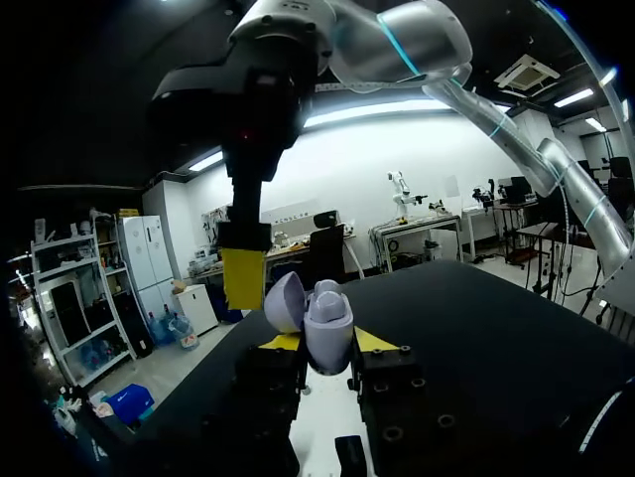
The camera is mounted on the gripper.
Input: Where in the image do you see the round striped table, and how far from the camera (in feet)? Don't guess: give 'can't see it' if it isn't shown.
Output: can't see it
Input: Work out how far the spot at (x=406, y=223) is from the spot at (x=434, y=279).
Output: 6.6 feet
Input: Judging from the image, how far is the spot at (x=284, y=329) from the spot at (x=363, y=252)?
Output: 10.0 feet
Input: Looking at this photo, what's the depth of the lavender earbud case? Don't guess: give 'can't see it' if it isn't shown.
Output: 0.3 feet
